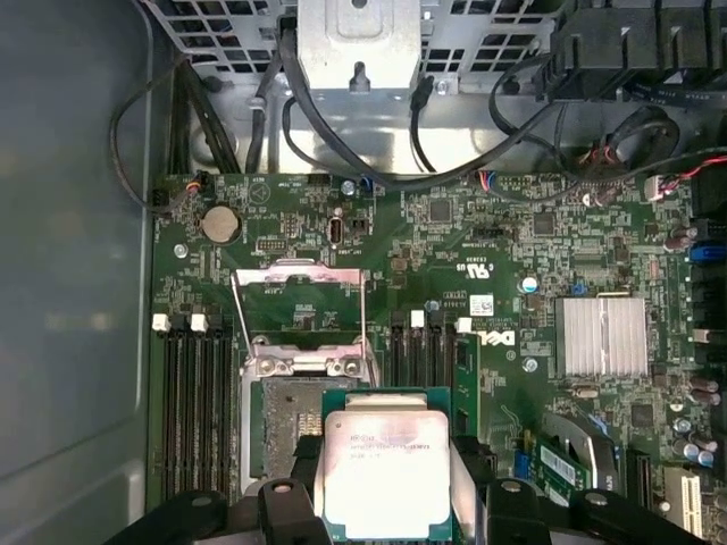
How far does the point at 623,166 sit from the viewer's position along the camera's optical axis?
0.25 m

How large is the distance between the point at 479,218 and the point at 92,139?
19.7cm

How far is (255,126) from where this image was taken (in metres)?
0.27

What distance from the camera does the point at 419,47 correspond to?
0.577ft

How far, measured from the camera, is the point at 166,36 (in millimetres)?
258

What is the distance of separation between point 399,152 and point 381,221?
48 millimetres

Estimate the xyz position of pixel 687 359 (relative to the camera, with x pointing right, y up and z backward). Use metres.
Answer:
(0.180, -0.045, -0.245)

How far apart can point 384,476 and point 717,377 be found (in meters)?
0.20

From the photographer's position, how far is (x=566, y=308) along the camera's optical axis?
238 mm

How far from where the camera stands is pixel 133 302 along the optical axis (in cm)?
24.0

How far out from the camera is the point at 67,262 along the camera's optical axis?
185 mm

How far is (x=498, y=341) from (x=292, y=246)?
12.5 cm

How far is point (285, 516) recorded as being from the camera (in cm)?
9.5

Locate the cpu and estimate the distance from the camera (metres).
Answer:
(386, 468), 0.153 metres

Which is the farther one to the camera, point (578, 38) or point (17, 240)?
point (578, 38)

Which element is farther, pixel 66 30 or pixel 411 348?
pixel 411 348

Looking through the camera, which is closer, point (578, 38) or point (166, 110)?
point (578, 38)

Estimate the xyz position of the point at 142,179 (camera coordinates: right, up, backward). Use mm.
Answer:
(-120, 54, -246)
